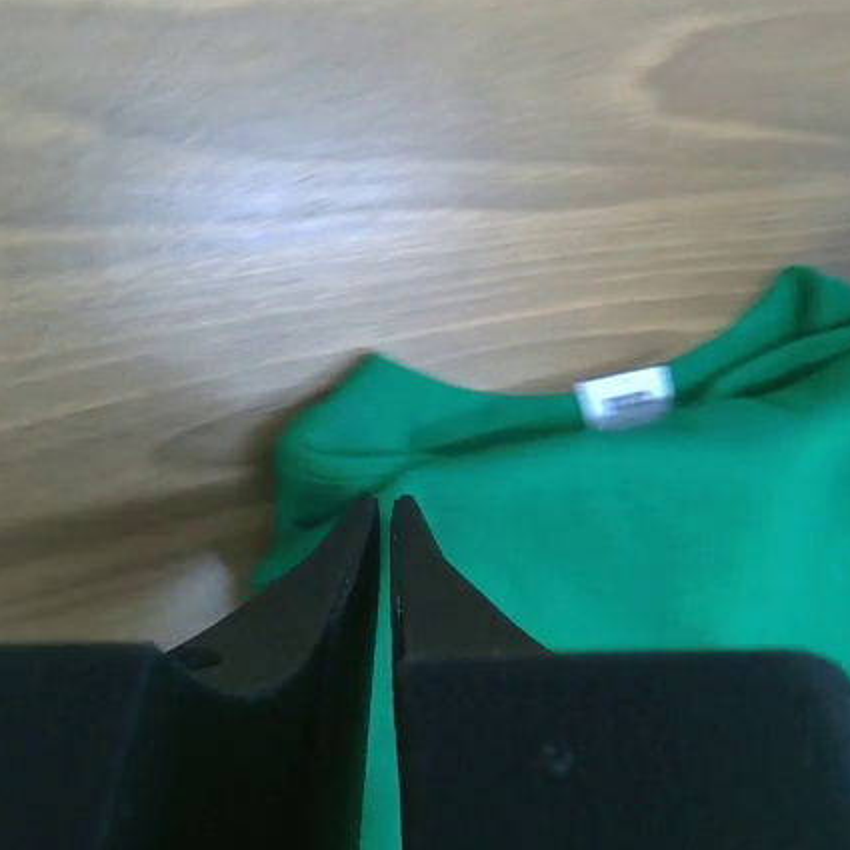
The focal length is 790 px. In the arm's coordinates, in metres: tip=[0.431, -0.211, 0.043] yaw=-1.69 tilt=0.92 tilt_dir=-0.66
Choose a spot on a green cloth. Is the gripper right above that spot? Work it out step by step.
Green cloth: pixel (745, 519)
Where the gripper would land: (337, 482)
Offset right in the picture ≈ 0.111 m
Offset up in the picture ≈ -0.021 m
Picture right, in the arm's axes = (cos(yaw), sin(yaw)) = (cos(-1.69), sin(-1.69)) = (-0.119, -0.993)
Picture up, in the arm's axes = (-sin(yaw), cos(yaw)) = (0.993, -0.119)
Move = offset right × picture right + offset up × picture up = 0.111 × (-0.119, -0.993) + (-0.021) × (0.993, -0.119) = (-0.034, -0.108) m
Goal = tip + move = (0.431, -0.211) + (-0.034, -0.108) = (0.397, -0.319) m
Distance to move = √((-0.034)² + (-0.108)²) = 0.113 m
Lined up (within 0.02 m)? 0.113 ≥ 0.02, so no
